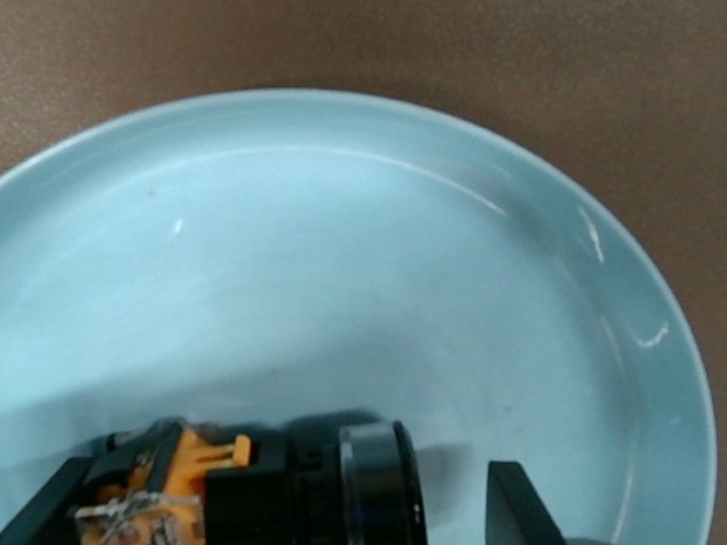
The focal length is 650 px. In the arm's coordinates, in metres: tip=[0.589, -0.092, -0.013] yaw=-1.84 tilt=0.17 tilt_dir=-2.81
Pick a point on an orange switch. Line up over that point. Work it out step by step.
Orange switch: pixel (248, 537)
Going straight down, the gripper lands at: (294, 496)
Error right in the image ≈ -0.010 m
Error up in the image ≈ 0.017 m (measured in the arm's xy plane; from this camera angle, the point appears below the landing spot)
Image right, in the arm's axes = (cos(yaw), sin(yaw)) = (cos(-1.84), sin(-1.84)) = (-0.266, -0.964)
Image up, in the arm's axes = (-sin(yaw), cos(yaw)) = (0.964, -0.266)
Move = error right · image right + error up · image up = -0.010 · (-0.266, -0.964) + 0.017 · (0.964, -0.266) = (0.019, 0.005) m
Target = tip + move = (0.589, -0.092) + (0.019, 0.005) = (0.608, -0.087) m
Distance to move = √(0.019² + 0.005²) = 0.01965 m
Already lined up (within 0.02 m)? 0.01965 < 0.02, so yes
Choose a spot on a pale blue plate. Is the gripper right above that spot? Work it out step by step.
Pale blue plate: pixel (295, 244)
Going straight down, the gripper lands at: (294, 496)
Error right in the image ≈ 0.002 m
Error up in the image ≈ 0.069 m
Image right, in the arm's axes = (cos(yaw), sin(yaw)) = (cos(-1.84), sin(-1.84)) = (-0.266, -0.964)
Image up, in the arm's axes = (-sin(yaw), cos(yaw)) = (0.964, -0.266)
Move = error right · image right + error up · image up = 0.002 · (-0.266, -0.964) + 0.069 · (0.964, -0.266) = (0.066, -0.020) m
Target = tip + move = (0.589, -0.092) + (0.066, -0.020) = (0.655, -0.112) m
Distance to move = √(0.066² + (-0.020)²) = 0.069 m
Lined up (within 0.02 m)? 0.069 ≥ 0.02, so no
